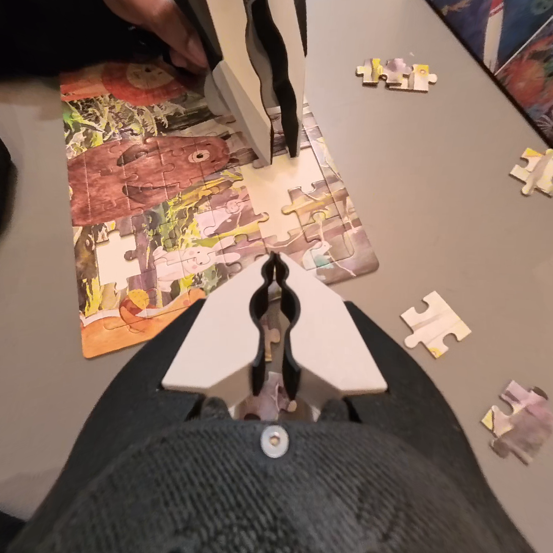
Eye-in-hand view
<question>Camera-to-pixel x=264, y=204 range?
1) 409 millimetres
2) 190 millimetres
3) 877 millimetres</question>
<answer>2</answer>
<question>Based on this photo, what's the distance between pixel x=547, y=466 and pixel x=203, y=24?
1) 317 millimetres
2) 1303 millimetres
3) 642 millimetres</question>
<answer>1</answer>
<question>So which is further, pixel x=182, y=153 or pixel x=220, y=341?
1) pixel x=220, y=341
2) pixel x=182, y=153</question>
<answer>2</answer>
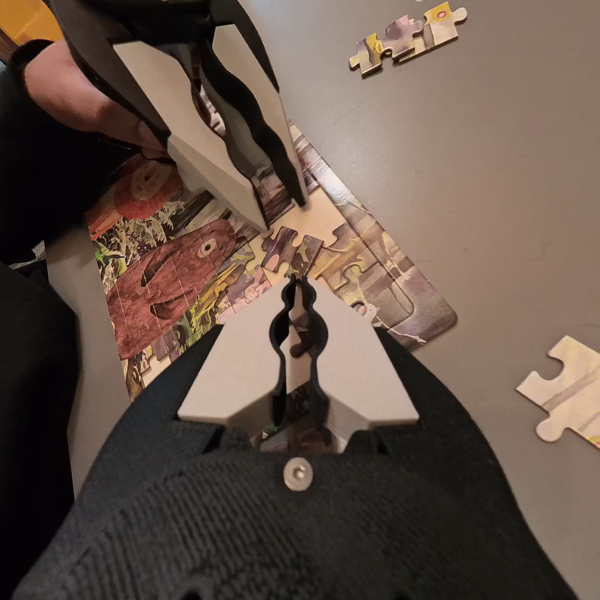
<question>Camera-to-pixel x=311, y=293 range?
1) 76 millimetres
2) 49 millimetres
3) 118 millimetres</question>
<answer>3</answer>
<question>Based on this photo, what's the distance between pixel x=471, y=317 and pixel x=569, y=226?
1) 59 millimetres
2) 128 millimetres</question>
<answer>1</answer>
<question>So which is further, pixel x=7, y=215 or pixel x=569, y=226?
1) pixel x=569, y=226
2) pixel x=7, y=215</question>
<answer>2</answer>
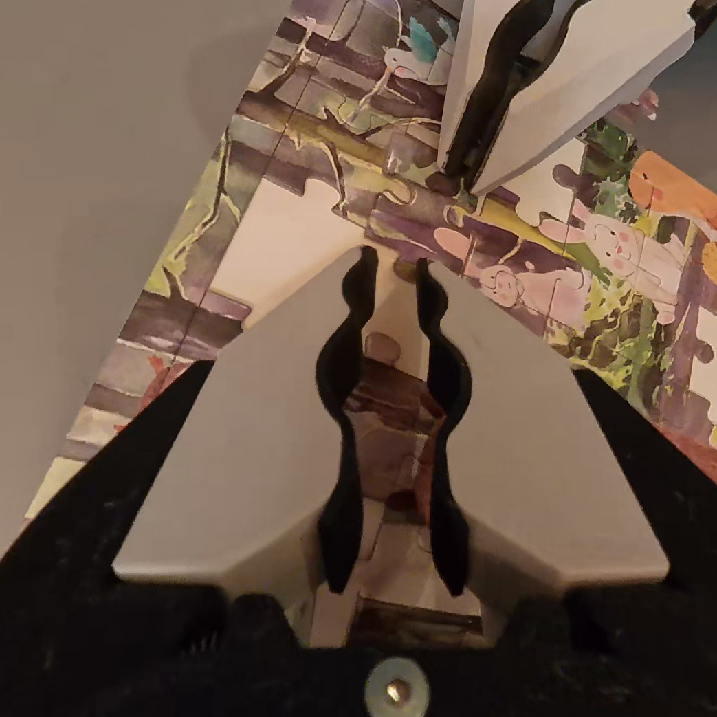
<question>Camera-to-pixel x=432, y=132 range?
1) 282 millimetres
2) 56 millimetres
3) 165 millimetres
4) 96 millimetres</question>
<answer>3</answer>
<question>Based on this photo, what's the distance between pixel x=416, y=192 and pixel x=20, y=51?
1) 25 millimetres
2) 64 millimetres
3) 103 millimetres
4) 40 millimetres</question>
<answer>3</answer>
<question>So which is further, pixel x=625, y=115 or pixel x=20, y=51?
1) pixel x=20, y=51
2) pixel x=625, y=115</question>
<answer>2</answer>
